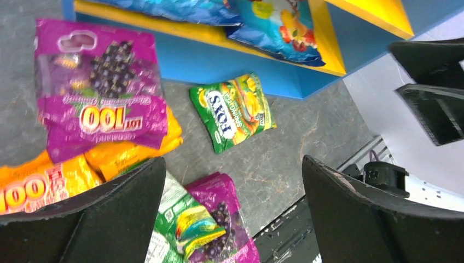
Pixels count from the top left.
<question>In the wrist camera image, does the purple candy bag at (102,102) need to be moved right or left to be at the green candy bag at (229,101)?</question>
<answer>Right</answer>
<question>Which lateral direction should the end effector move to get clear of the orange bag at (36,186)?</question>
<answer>Right</answer>
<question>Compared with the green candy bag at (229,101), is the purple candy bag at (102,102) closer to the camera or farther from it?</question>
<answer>Closer</answer>
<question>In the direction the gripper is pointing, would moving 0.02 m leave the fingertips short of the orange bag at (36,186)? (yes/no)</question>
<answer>Yes</answer>
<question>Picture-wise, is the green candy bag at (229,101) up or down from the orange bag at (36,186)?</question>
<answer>Up</answer>
